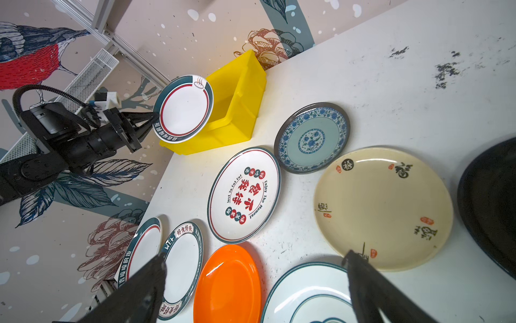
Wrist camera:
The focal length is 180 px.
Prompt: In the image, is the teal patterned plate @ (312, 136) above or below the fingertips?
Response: Above

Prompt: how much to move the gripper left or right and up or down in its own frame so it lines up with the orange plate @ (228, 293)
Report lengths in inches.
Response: Left 1.9 in, then down 9.8 in

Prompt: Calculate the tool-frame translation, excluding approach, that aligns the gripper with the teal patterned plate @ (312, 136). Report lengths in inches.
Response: Right 4.5 in, then down 1.5 in

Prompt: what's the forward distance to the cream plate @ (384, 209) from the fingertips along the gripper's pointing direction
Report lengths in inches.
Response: ~4.7 in

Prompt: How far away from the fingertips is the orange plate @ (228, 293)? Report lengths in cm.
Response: ~28.2 cm

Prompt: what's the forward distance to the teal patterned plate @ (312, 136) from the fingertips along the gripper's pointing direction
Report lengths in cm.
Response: ~27.9 cm

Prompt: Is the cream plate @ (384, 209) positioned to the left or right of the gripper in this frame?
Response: Right

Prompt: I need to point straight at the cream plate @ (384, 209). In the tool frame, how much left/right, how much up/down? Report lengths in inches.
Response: Right 6.6 in, then down 2.9 in

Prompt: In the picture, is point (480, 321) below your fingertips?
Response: Yes

